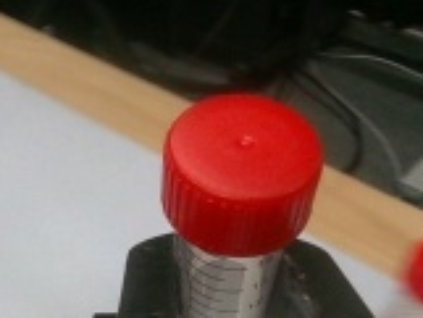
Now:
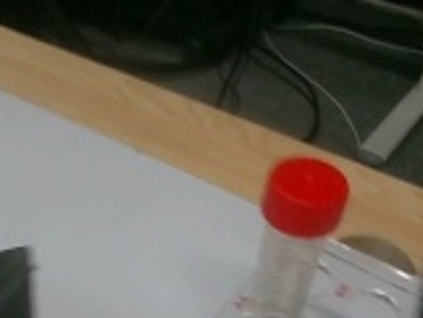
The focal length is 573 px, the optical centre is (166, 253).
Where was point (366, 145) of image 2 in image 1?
[407, 179]
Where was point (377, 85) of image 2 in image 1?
[420, 119]
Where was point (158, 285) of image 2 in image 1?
out of view
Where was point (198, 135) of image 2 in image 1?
hidden
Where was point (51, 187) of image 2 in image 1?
[143, 219]
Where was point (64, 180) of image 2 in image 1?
[155, 212]
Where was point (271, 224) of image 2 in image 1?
[410, 297]
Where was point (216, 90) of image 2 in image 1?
hidden
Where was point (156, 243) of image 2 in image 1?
hidden
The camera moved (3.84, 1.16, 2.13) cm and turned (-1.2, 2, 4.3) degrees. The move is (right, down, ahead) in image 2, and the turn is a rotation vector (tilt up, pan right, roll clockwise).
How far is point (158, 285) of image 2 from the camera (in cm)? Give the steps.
Match in image 1: out of view, so can't triangulate
Depth by eye ≈ 28.5 cm
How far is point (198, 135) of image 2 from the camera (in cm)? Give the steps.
Match in image 1: hidden, so can't triangulate
Depth by eye ≈ 40.8 cm
